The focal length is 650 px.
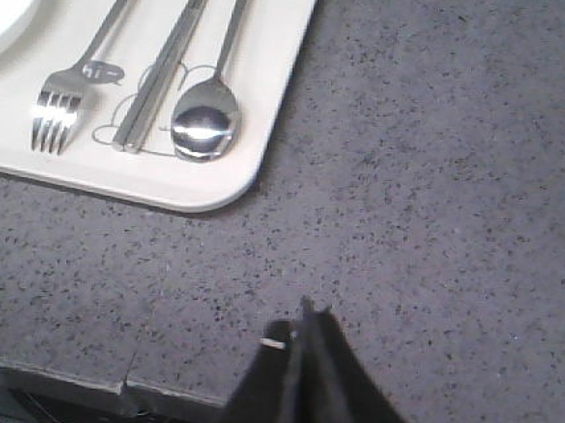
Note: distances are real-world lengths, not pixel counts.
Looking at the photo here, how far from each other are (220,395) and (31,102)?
206 mm

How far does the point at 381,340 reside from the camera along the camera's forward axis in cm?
29.9

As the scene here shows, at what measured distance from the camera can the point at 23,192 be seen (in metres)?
0.344

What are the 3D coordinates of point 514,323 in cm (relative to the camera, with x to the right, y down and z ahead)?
(10.7, 5.2, 30.3)

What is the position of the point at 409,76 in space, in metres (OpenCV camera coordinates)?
(0.076, -0.082, 0.389)

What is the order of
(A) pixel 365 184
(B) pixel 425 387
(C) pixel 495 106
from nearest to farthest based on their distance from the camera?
(B) pixel 425 387 < (A) pixel 365 184 < (C) pixel 495 106

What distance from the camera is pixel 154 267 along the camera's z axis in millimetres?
319

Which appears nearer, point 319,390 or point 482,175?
point 319,390

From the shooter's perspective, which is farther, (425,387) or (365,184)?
(365,184)

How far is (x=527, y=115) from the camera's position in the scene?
0.371 metres

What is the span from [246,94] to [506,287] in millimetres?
179

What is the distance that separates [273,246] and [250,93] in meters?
0.104

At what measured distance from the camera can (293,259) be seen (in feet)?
1.054

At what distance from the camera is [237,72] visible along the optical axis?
39.0cm

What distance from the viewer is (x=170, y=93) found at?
15.01 inches

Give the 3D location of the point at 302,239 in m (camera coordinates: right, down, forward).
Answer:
(0.010, 0.014, 0.327)

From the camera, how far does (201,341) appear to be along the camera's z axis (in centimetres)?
29.9

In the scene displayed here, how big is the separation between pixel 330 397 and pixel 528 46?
14.59 inches

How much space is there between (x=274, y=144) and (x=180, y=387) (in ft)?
0.463

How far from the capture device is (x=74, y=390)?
29.2 cm

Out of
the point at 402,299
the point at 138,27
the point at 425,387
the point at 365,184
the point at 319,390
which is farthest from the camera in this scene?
the point at 138,27

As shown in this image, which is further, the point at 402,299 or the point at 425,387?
the point at 402,299
